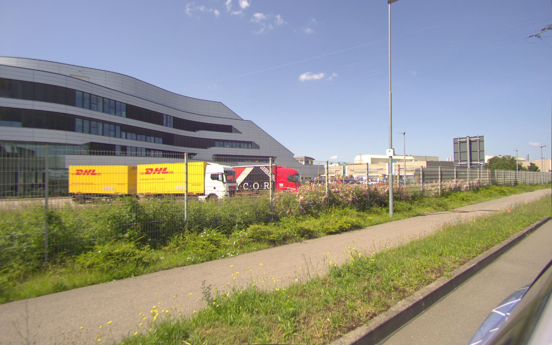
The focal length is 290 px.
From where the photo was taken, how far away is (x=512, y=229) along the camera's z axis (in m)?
6.70

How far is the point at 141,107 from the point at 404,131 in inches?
2110

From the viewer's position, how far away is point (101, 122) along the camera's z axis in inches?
2026

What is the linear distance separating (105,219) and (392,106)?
9.88 meters

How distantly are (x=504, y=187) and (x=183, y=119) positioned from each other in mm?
65108

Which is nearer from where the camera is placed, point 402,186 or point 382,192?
point 382,192

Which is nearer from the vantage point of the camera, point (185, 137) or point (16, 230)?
point (16, 230)

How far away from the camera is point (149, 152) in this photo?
6154 cm

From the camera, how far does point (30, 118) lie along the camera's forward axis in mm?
42991

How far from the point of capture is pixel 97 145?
50.4m

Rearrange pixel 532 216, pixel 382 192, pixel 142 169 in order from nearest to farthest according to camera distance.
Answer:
pixel 532 216 → pixel 382 192 → pixel 142 169

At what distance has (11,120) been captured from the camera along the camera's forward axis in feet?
137

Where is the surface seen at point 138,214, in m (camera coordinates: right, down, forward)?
(-2.78, 0.90, 5.91)

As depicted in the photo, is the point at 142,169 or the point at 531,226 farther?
the point at 142,169

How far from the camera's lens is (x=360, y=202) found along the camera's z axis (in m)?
11.0

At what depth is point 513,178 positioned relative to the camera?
27443 millimetres

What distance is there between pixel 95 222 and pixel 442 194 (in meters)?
16.4

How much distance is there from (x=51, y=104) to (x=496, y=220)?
183 ft

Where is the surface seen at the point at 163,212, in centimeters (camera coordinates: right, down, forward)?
(-241, 93, 630)

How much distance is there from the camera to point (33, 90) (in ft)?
142

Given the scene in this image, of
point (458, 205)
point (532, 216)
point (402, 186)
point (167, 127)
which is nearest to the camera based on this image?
point (532, 216)

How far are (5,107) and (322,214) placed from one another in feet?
174

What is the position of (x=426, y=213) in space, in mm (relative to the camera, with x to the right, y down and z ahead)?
(6109, 1694, 11294)
